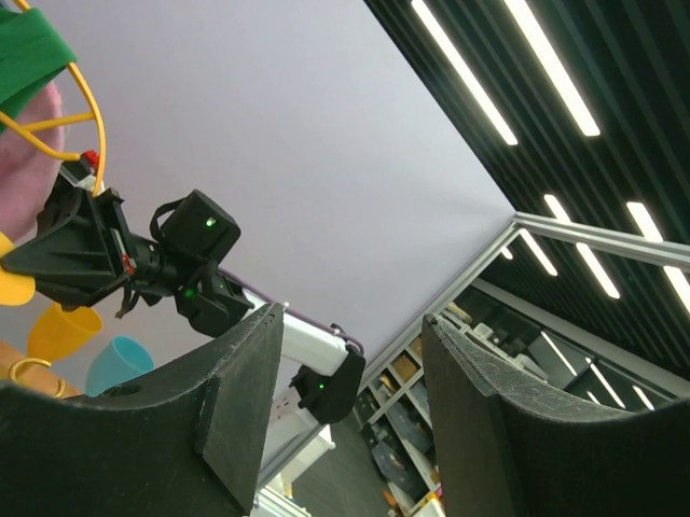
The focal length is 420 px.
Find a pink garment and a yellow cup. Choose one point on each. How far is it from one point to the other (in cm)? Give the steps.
Pink garment: pixel (27, 169), depth ≈ 37.4 cm
Yellow cup: pixel (60, 333), depth ≈ 66.6 cm
Difference in the image plane ≈ 26.2 cm
Depth difference = 66.6 − 37.4 = 29.2 cm
Straight-line distance = √(difference in the image plane² + depth difference²) = √(26.2² + 29.2²) = 39.2 cm
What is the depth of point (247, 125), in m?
0.815
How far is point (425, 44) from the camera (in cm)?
300.3
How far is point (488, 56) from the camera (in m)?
2.567
